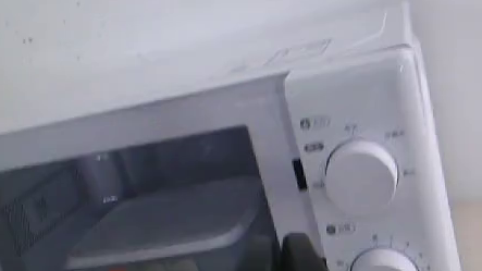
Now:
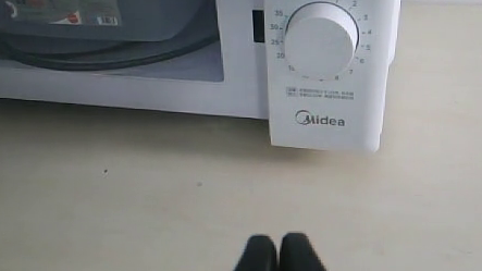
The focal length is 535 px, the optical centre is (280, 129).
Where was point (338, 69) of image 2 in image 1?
out of view
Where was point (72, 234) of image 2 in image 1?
out of view
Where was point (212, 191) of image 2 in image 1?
out of view
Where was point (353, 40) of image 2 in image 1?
out of view
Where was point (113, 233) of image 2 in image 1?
out of view
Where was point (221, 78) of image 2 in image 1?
out of view
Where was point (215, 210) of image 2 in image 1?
out of view
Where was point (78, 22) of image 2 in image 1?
out of view
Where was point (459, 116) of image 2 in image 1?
out of view
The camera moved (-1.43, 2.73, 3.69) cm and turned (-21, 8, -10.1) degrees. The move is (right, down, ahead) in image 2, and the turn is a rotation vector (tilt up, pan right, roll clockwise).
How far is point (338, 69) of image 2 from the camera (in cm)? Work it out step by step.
In image 1: out of view, so can't triangulate
Estimated depth ~ 32.6 cm
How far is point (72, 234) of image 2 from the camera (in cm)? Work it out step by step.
In image 1: out of view, so can't triangulate
Estimated depth ~ 35.1 cm
